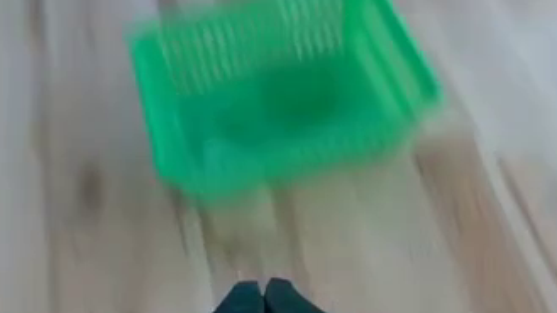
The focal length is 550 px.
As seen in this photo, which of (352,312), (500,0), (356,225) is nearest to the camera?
(352,312)

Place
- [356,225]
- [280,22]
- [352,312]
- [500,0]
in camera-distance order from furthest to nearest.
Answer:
[500,0] → [280,22] → [356,225] → [352,312]

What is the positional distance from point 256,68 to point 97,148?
0.389ft

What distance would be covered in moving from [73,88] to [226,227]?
16.0 cm

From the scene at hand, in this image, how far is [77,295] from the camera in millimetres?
301

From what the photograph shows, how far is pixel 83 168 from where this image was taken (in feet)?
1.142

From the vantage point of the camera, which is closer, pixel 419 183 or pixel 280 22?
pixel 419 183

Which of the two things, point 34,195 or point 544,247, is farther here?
point 34,195

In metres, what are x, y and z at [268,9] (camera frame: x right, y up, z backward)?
(-0.008, 0.089, -0.349)

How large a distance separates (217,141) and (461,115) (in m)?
0.150

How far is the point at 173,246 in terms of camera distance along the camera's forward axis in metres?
0.316

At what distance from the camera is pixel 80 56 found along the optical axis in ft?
1.315

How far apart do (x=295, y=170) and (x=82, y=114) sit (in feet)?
0.523

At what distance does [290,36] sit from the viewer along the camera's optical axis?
0.368 m

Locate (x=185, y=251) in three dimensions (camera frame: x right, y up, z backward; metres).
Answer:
(-0.055, -0.055, -0.314)

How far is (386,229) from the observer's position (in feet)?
1.039

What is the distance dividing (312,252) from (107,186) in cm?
13.5

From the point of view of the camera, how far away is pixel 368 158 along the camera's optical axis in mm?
340

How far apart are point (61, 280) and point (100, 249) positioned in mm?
29

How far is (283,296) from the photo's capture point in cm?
9.3

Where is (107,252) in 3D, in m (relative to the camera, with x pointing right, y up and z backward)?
(-0.102, -0.057, -0.315)

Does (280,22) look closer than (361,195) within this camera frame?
No

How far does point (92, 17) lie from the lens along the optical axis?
16.60 inches
